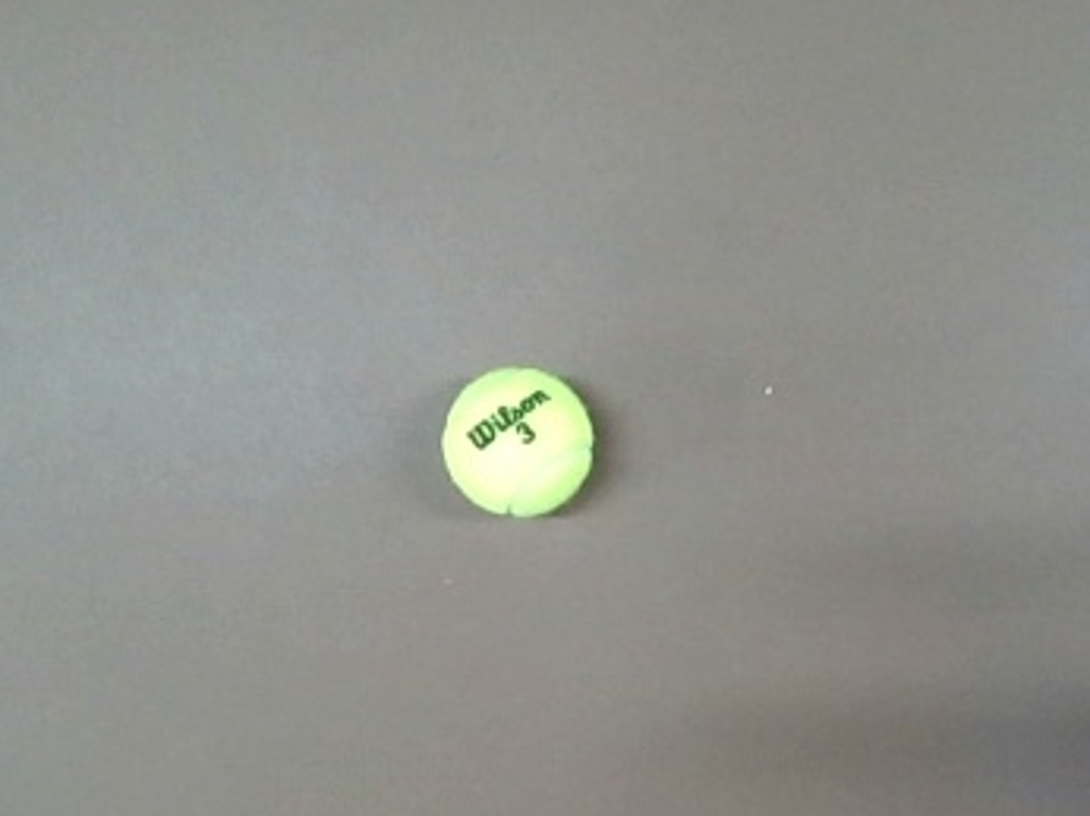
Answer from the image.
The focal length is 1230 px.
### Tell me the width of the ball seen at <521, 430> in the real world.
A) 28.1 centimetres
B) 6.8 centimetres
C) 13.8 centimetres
B

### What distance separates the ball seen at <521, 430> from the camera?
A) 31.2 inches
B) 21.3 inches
B

